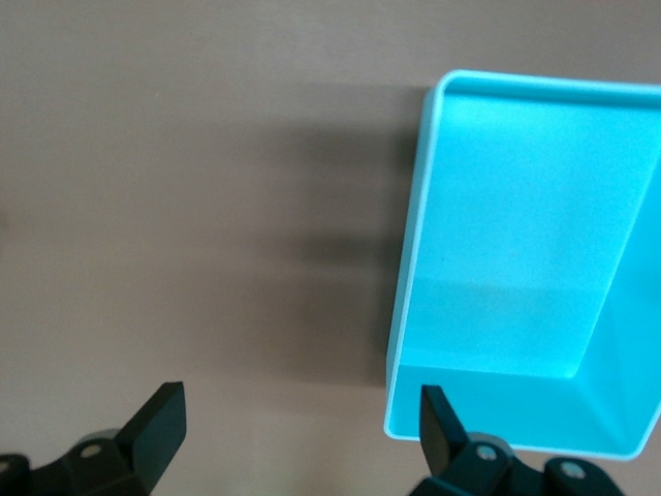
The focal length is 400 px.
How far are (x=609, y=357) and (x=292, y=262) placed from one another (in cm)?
34.3

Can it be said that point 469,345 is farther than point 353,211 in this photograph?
Yes

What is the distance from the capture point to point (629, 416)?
1.245 feet

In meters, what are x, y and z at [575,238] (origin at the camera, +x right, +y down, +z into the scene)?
(0.243, -0.011, 0.397)

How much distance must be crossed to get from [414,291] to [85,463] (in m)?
0.36

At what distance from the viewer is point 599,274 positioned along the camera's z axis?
411 millimetres

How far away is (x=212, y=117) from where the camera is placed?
0.37 meters

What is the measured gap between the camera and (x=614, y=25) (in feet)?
1.08

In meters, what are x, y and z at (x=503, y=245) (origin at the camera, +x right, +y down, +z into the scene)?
(0.173, -0.004, 0.404)

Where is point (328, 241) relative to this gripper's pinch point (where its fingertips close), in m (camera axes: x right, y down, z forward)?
(0.007, -0.068, 0.248)

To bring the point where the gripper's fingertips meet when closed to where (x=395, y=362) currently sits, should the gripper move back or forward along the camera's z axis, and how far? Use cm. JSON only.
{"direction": "forward", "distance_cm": 18.8}

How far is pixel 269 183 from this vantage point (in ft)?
1.29

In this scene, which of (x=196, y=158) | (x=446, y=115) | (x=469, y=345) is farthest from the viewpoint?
(x=469, y=345)

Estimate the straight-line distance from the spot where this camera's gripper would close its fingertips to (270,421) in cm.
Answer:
38.4

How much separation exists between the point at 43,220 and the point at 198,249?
16.6cm

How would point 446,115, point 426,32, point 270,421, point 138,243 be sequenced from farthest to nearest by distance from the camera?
point 270,421
point 138,243
point 446,115
point 426,32

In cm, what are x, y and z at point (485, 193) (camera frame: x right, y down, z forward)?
(14.8, -5.4, 38.5)

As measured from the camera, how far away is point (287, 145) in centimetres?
37.7

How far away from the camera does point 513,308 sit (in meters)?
0.43

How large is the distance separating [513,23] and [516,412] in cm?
36.8

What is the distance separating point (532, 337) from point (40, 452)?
2.165 feet

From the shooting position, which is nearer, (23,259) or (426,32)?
(426,32)

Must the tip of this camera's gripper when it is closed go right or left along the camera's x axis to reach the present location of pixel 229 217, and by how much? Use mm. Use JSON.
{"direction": "left", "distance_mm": 94}

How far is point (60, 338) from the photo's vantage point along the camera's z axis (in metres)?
0.47

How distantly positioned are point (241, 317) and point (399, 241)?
0.20 meters

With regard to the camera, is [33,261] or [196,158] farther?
[33,261]

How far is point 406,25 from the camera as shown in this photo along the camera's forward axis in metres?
0.34
